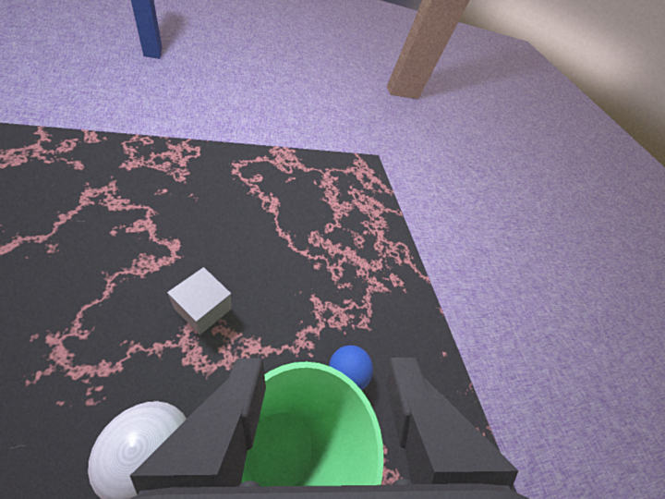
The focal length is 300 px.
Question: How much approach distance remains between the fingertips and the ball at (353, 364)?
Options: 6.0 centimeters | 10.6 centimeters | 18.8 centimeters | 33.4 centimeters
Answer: 10.6 centimeters

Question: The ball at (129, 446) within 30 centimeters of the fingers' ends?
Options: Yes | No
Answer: Yes

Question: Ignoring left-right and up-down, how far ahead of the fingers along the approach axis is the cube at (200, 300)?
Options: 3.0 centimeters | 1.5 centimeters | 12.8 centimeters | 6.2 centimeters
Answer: 12.8 centimeters

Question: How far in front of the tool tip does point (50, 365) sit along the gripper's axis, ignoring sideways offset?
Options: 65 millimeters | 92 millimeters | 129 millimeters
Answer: 92 millimeters

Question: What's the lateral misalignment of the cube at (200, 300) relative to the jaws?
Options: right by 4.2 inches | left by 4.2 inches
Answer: left by 4.2 inches

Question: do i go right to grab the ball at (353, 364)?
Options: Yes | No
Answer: Yes

